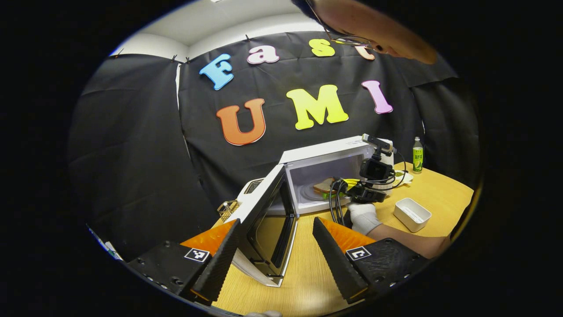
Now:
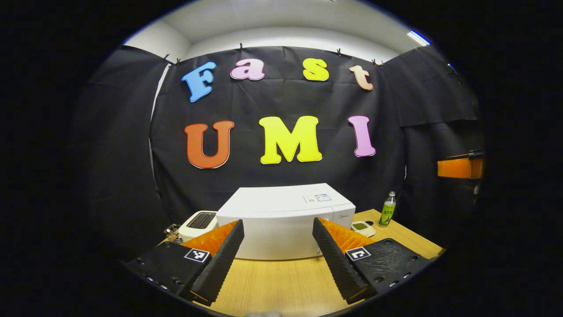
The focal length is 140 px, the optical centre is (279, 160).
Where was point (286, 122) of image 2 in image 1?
[310, 92]
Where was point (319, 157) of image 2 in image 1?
[346, 117]
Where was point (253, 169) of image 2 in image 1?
[290, 136]
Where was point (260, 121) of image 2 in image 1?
[287, 94]
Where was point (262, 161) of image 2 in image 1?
[297, 127]
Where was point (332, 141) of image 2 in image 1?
[353, 102]
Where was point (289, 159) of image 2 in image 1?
[321, 122]
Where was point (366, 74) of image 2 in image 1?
[365, 47]
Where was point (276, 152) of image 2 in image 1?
[308, 117]
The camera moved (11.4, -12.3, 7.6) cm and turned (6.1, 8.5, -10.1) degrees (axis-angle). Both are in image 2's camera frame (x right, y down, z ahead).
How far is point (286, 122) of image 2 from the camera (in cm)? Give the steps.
Same point in image 1: (310, 92)
Lens distortion: too large to triangulate
Estimated depth ≈ 80.1 cm
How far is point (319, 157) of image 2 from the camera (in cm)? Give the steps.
Same point in image 1: (346, 117)
Lens distortion: too large to triangulate
Estimated depth ≈ 83.5 cm
